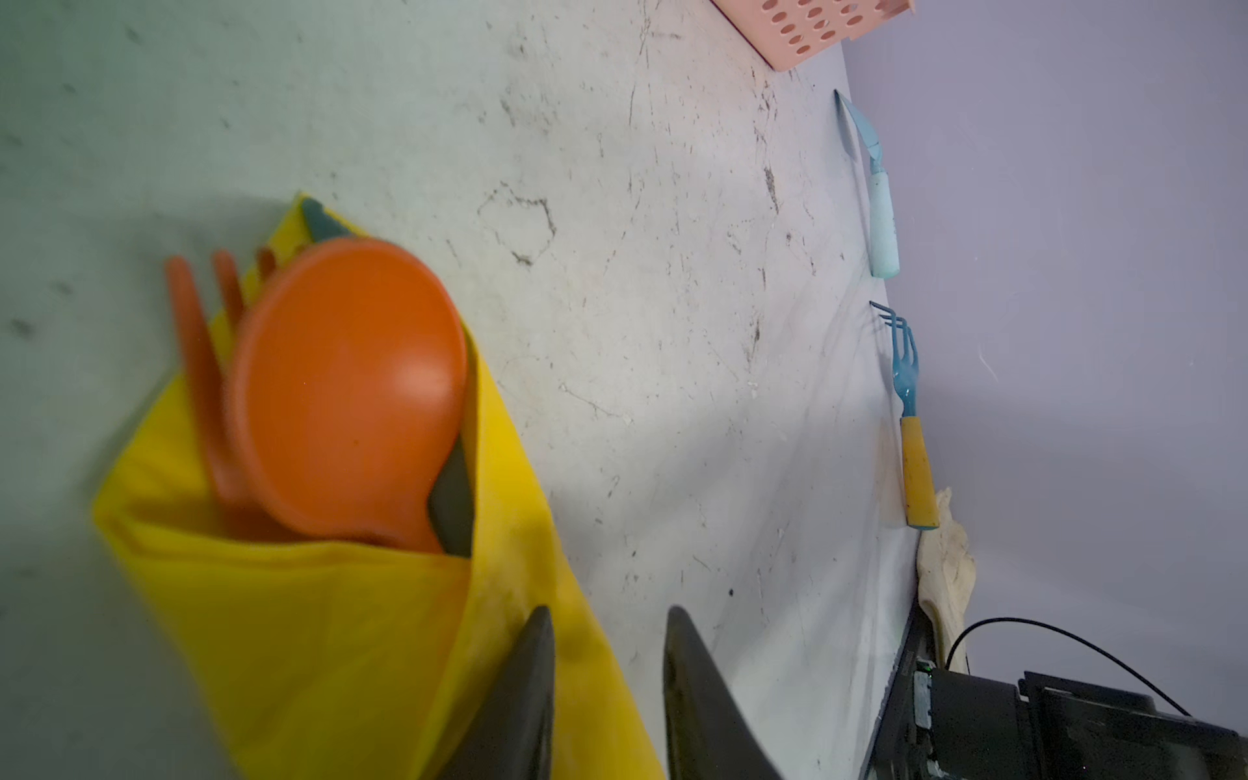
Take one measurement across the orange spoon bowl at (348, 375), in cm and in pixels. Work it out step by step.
Actual size: about 3.5 cm
Edges: (229, 372), (463, 404)
Apparent size = sqrt((463 - 229)^2 + (404 - 372)^2) = 236 px
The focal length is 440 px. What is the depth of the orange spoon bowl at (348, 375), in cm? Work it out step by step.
Distance from the camera = focal length * actual size / apparent size = 440 * 3.5 / 236 = 6.5 cm
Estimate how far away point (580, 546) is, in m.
0.119
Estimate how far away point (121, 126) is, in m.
0.065
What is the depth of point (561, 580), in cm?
10.1
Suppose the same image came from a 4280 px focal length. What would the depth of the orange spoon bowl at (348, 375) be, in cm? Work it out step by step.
Distance from the camera = focal length * actual size / apparent size = 4280 * 3.5 / 236 = 63.5 cm
